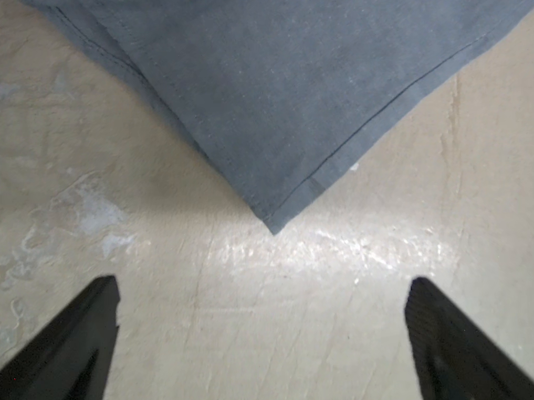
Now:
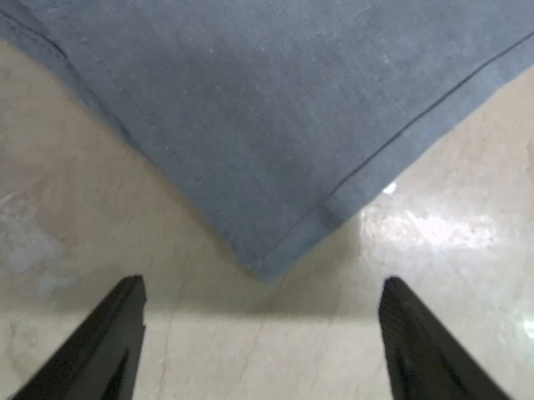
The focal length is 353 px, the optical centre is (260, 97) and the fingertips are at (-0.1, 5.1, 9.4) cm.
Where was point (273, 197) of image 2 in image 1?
[278, 172]
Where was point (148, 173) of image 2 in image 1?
[190, 157]
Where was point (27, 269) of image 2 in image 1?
[94, 232]
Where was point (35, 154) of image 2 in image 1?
[108, 144]
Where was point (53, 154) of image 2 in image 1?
[121, 144]
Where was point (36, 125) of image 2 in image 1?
[111, 123]
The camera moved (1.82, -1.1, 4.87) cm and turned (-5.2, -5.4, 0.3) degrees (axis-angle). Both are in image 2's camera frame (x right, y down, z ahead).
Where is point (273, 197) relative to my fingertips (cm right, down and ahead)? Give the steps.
Match in image 1: (278, 172)
Lens distortion: small
Without the rotation = (278, 172) rotated by (5.2, 5.4, -0.3) degrees = (311, 139)
Parallax in y = 139 - 197 = -58 px
Pixels from centre = 139 - 97 = 42 px
Depth = (focal length * move down - pixels from centre * move ahead) / parallax = (353 * (-1.1) - 42 * 4.87) / (-58) = (-388.3 - 204.54) / (-58) = -592.84 / (-58) = 10.2 cm
Right of the camera: about 0.4 cm
Down from the camera: about 2.7 cm
Offset = (right, down, depth) - fingertips = (0.4, 2.7, 10.2) - (-0.1, 5.1, 9.4) = (0.5, -2.4, 0.8) cm
Would closing now pinch that exact spot? no
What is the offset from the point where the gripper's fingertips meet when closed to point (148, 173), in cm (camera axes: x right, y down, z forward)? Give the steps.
Match in image 1: (190, 157)
Lens distortion: small
Without the rotation = (190, 157) rotated by (5.2, 5.4, -0.3) degrees = (225, 124)
Parallax in x = 225 - 148 = 77 px
Pixels from centre = 225 - 260 = -35 px
Depth = (focal length * move right - pixels from centre * move ahead) / parallax = (353 * 1.82 - (-35) * 4.87) / 77 = (642.46 - (-170.45)) / 77 = 812.91 / 77 = 10.6 cm
Right of the camera: about -3.3 cm
Down from the camera: about 2.1 cm
Offset = (right, down, depth) - fingertips = (-3.3, 2.1, 10.6) - (-0.1, 5.1, 9.4) = (-3.2, -3.0, 1.2) cm
Would closing now pinch that exact spot? no
